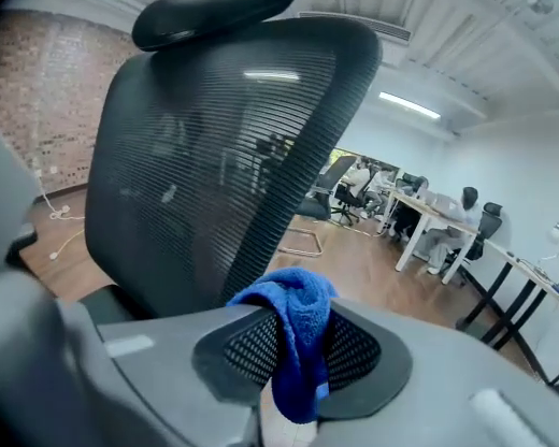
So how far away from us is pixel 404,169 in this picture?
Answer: 3290 mm
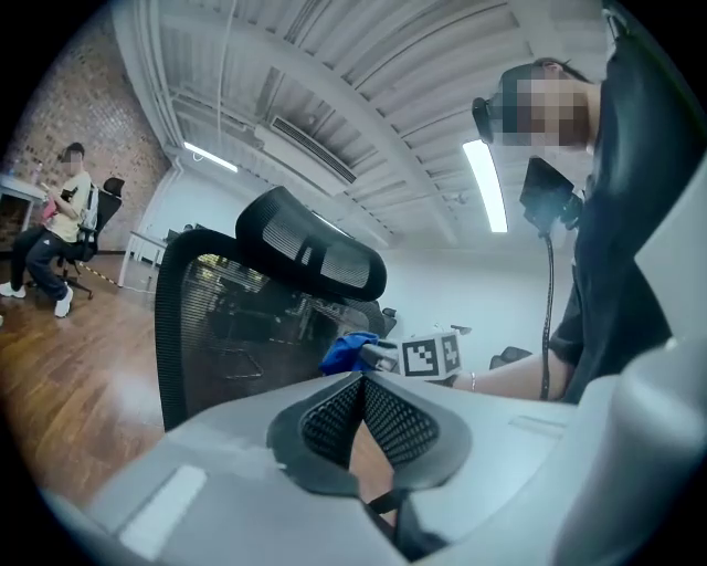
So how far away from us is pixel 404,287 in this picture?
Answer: 3414 mm
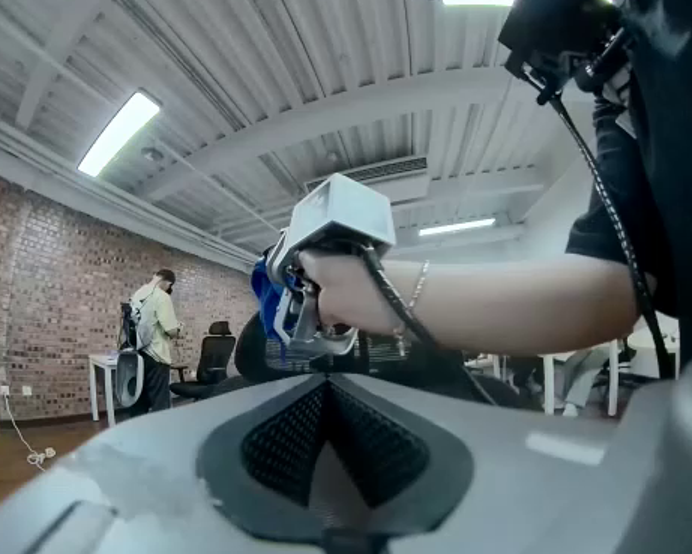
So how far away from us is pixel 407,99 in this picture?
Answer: 1478 mm
